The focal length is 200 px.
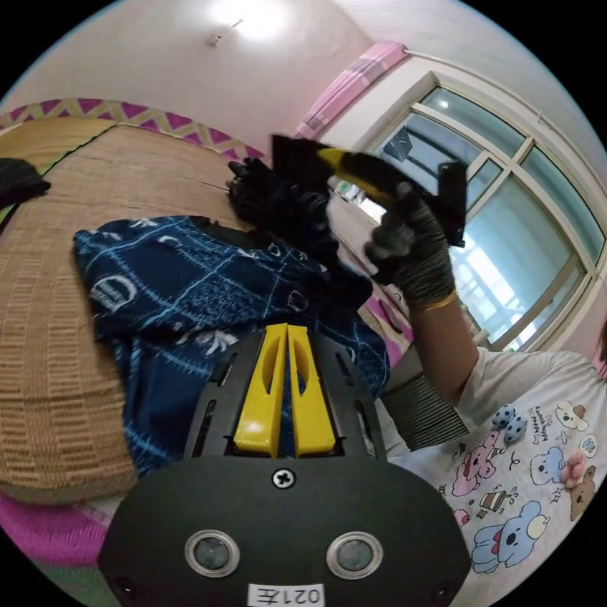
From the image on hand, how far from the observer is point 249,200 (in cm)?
59.2

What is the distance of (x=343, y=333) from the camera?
1.521 ft

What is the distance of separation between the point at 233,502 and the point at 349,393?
5.8 cm

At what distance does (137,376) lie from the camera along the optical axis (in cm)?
13.9

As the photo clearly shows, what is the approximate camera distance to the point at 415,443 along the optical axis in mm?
1152

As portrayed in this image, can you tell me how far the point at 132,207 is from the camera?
1.041 ft

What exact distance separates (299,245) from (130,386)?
67.9 cm

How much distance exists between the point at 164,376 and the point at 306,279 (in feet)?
1.335

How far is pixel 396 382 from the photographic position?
1.317 metres

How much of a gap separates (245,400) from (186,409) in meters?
0.137

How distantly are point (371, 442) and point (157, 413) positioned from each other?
177 mm

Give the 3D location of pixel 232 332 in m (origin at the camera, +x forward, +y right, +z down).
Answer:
(0.274, -0.101, 0.040)

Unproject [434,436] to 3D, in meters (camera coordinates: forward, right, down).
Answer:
(1.071, 0.960, 0.919)

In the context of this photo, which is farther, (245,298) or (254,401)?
(245,298)

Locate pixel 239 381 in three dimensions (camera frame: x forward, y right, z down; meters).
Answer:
(0.079, -0.027, 0.033)

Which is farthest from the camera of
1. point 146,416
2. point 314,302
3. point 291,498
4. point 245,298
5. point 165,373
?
point 314,302

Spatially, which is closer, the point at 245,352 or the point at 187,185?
the point at 245,352

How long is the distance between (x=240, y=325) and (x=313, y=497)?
277mm

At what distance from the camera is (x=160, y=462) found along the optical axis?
0.103 m

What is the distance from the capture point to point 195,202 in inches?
20.05

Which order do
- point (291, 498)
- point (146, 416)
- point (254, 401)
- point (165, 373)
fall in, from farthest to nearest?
point (165, 373) > point (146, 416) > point (254, 401) > point (291, 498)

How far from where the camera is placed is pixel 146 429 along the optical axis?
0.373 feet

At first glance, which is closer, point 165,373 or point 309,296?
point 165,373
